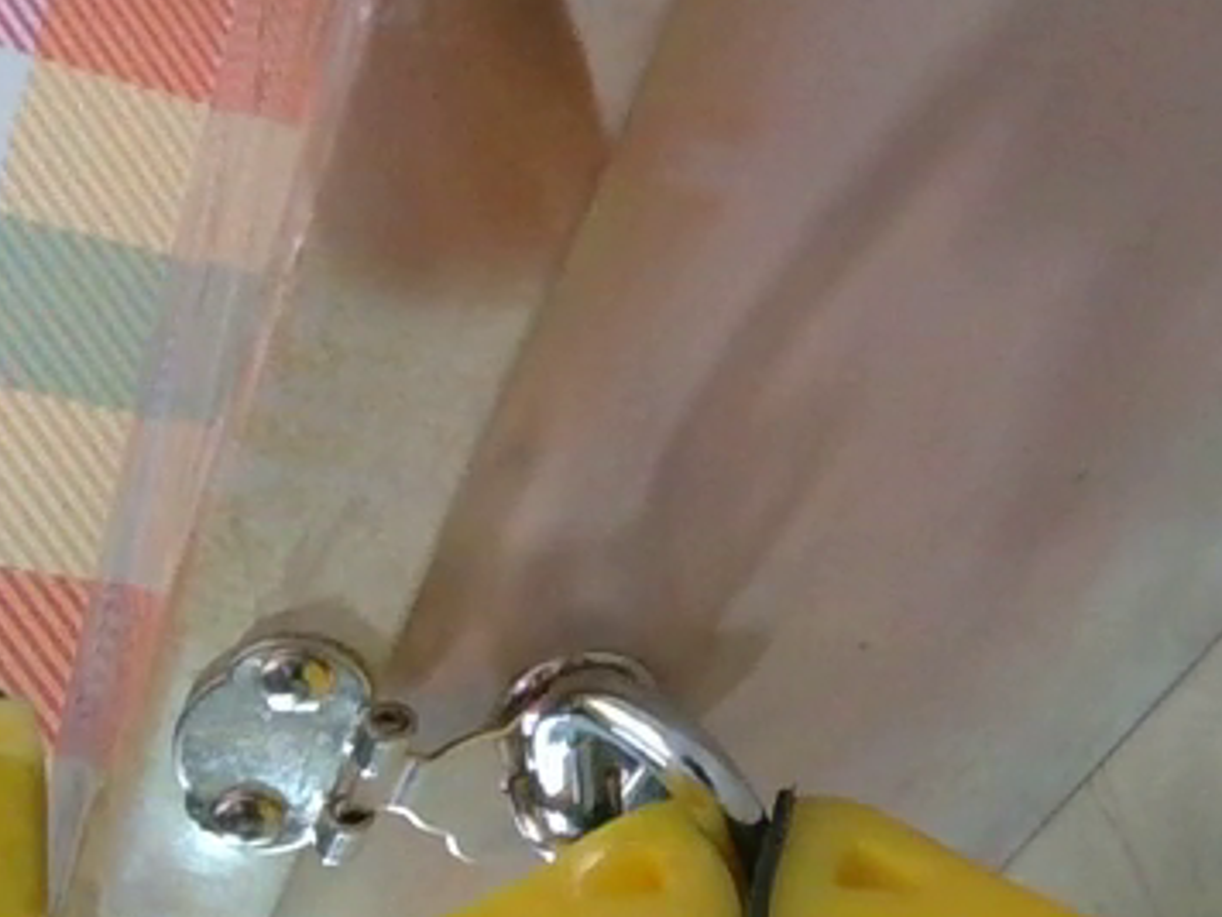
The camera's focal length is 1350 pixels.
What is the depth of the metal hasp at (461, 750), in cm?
9.4
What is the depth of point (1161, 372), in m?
0.095
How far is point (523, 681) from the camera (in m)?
0.096
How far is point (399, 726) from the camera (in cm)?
9.7
